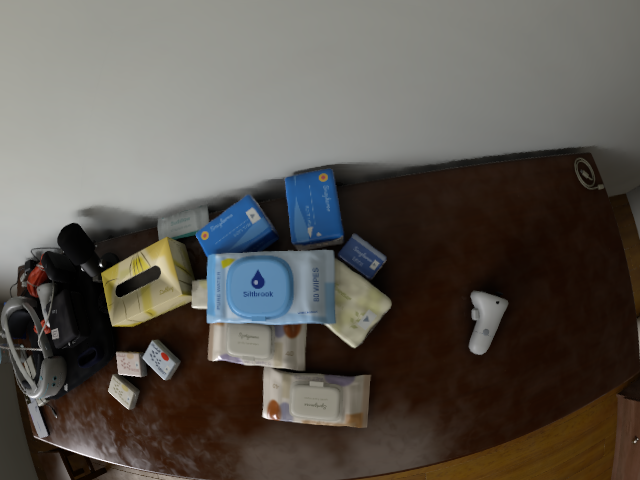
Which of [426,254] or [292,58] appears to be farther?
[426,254]

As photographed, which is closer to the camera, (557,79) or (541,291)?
(557,79)

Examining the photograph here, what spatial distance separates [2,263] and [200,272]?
89.3cm

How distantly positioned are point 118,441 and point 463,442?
75.9cm

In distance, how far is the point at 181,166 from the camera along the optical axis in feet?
1.51

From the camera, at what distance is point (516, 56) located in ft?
0.98

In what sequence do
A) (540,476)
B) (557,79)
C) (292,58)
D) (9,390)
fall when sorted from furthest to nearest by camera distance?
(9,390)
(540,476)
(557,79)
(292,58)

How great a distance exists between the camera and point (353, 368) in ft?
1.67

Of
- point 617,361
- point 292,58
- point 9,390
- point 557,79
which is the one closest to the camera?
point 292,58

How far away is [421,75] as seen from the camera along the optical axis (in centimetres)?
34.2

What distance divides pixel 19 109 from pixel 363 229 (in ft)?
1.92

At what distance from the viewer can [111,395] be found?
1.771 ft

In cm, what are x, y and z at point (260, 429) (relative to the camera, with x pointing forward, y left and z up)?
(49.7, 11.2, -35.7)

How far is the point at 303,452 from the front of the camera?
478mm

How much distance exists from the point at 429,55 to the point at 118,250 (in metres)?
0.73

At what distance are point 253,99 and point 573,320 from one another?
0.71 m

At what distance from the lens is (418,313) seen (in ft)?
1.70

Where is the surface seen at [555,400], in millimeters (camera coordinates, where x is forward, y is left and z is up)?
(435, -478, -326)

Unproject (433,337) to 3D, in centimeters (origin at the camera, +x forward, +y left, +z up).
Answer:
(50.5, -20.3, -17.4)

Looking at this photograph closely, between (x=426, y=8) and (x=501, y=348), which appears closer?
(x=426, y=8)

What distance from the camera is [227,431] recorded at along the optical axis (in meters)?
0.50

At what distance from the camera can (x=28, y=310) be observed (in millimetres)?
510

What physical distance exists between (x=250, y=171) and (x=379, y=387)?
0.45m
